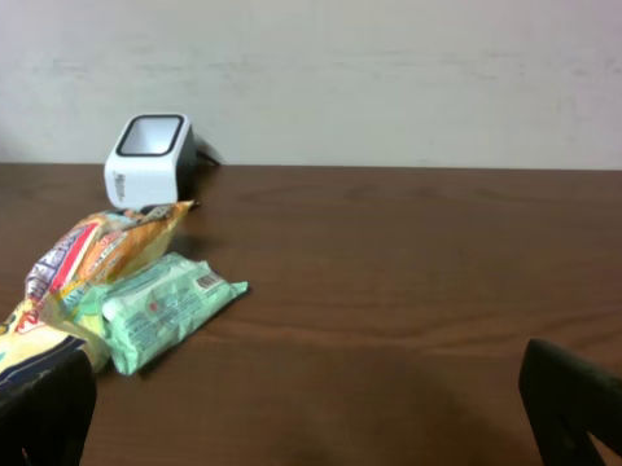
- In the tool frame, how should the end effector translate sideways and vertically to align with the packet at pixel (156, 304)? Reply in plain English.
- Aligning the claw with the packet at pixel (156, 304) in the gripper's frame takes 107 millimeters to the left and 108 millimeters down.
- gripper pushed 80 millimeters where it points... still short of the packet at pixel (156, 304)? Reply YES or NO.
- YES
